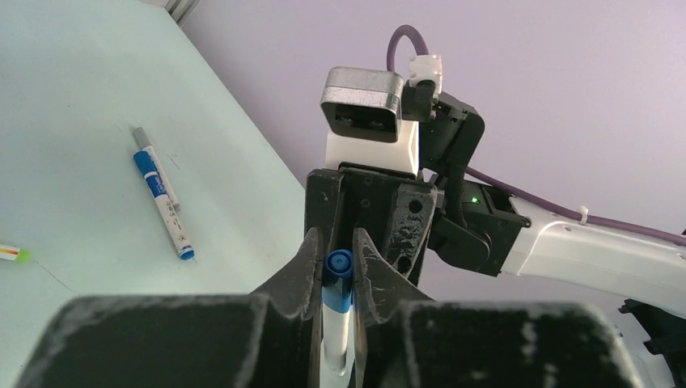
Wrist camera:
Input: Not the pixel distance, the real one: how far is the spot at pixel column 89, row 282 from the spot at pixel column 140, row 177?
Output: ~143 mm
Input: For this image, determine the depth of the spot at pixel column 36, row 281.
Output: ~276 mm
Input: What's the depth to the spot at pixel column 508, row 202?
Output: ~306 mm
